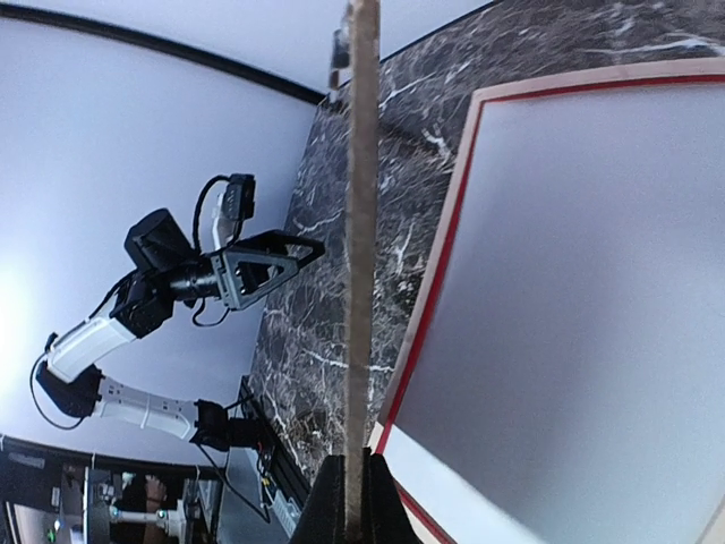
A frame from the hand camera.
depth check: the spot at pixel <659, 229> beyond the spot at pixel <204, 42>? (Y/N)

N

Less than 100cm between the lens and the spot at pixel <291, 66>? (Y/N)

Y

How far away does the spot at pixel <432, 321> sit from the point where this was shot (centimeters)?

Maybe 39.1cm.

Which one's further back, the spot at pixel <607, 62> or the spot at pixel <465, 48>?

Farther: the spot at pixel <465, 48>

